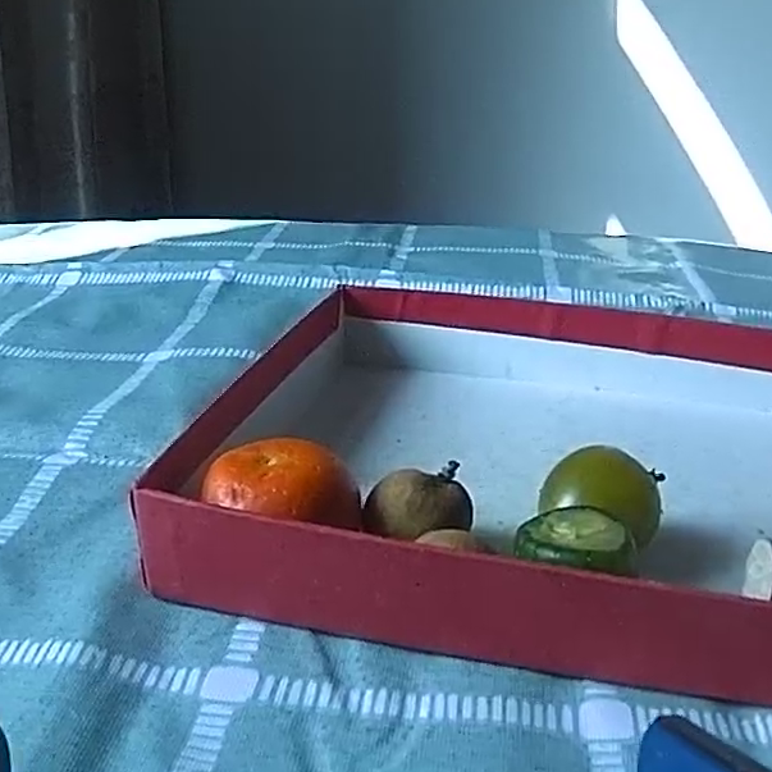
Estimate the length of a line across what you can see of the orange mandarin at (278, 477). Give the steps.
Real span: about 4.2 cm
Edge pixels: (205, 466), (358, 489)
Apparent span = sqrt((358 - 205)^2 + (489 - 466)^2) = 155 px
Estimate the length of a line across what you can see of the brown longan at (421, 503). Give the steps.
Real span: about 2.9 cm
Edge pixels: (364, 507), (472, 501)
Apparent span = sqrt((472 - 364)^2 + (507 - 501)^2) = 108 px
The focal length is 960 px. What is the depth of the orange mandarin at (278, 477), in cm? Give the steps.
Distance from the camera = focal length * real span / apparent span = 960 * 4.2 / 155 = 26.0 cm
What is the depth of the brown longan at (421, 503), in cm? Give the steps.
Distance from the camera = focal length * real span / apparent span = 960 * 2.9 / 108 = 25.8 cm
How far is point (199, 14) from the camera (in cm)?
119.0
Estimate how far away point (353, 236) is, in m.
0.611
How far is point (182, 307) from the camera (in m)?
0.467
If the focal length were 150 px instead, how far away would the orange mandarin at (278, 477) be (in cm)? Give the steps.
Distance from the camera = focal length * real span / apparent span = 150 * 4.2 / 155 = 4.1 cm
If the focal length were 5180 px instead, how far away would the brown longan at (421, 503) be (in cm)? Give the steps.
Distance from the camera = focal length * real span / apparent span = 5180 * 2.9 / 108 = 139.1 cm
